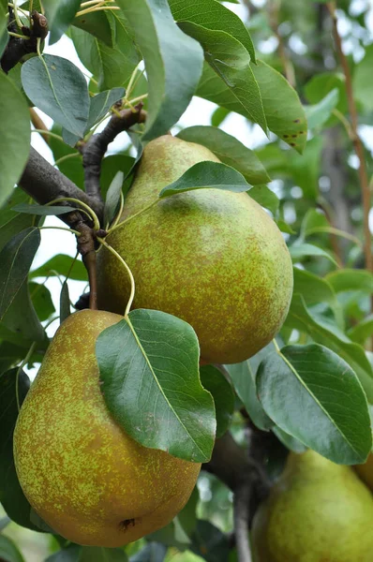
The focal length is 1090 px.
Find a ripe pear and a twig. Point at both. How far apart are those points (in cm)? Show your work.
Ripe pear: pixel (91, 451), depth ≈ 43.1 cm
Twig: pixel (102, 145), depth ≈ 55.5 cm
Difference in the image plane ≈ 13.7 cm
Depth difference = 55.5 - 43.1 = 12.4 cm
Distance = sqrt(difference in the image plane^2 + depth difference^2) = sqrt(13.7^2 + 12.4^2) = 18.5 cm
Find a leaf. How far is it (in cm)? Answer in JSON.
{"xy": [157, 386], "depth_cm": 44.4}
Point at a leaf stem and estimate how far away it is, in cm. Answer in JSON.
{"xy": [127, 271], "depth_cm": 48.1}
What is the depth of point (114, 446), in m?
0.433
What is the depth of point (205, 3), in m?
0.475
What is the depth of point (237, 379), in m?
0.596
